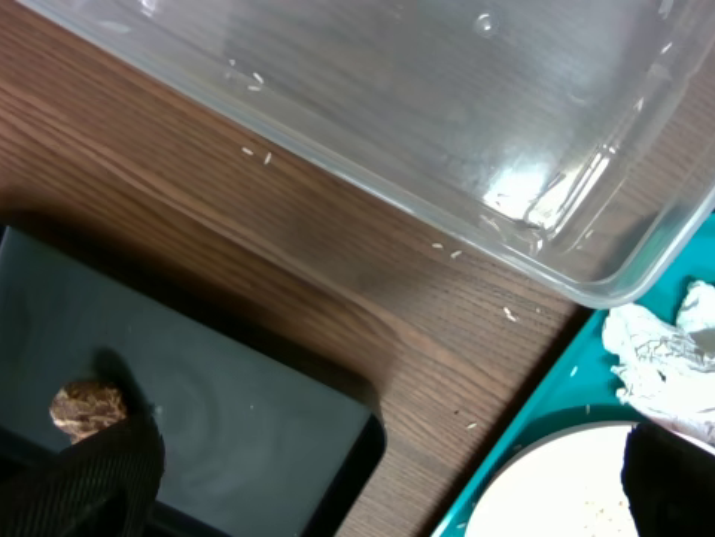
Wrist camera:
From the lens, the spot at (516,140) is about 25.8 cm away.
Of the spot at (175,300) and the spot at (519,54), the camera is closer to the spot at (519,54).
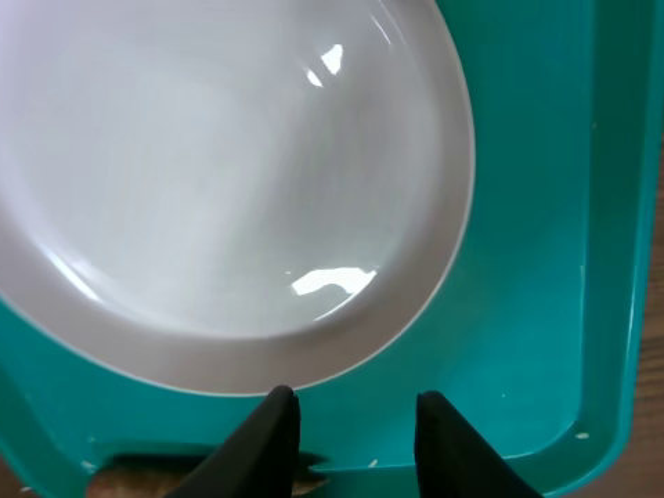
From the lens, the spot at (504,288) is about 17.6 cm away.
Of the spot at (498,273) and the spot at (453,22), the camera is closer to the spot at (453,22).
